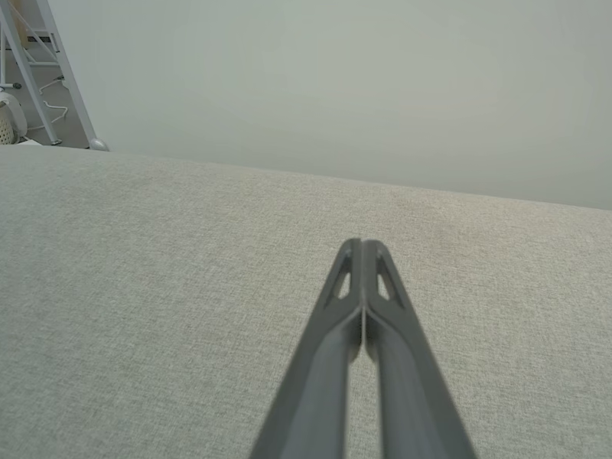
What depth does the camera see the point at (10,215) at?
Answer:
Around 0.380 m.
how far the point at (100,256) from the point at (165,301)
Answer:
Around 0.086 m.
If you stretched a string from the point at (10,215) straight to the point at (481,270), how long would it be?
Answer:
Around 0.432 m.
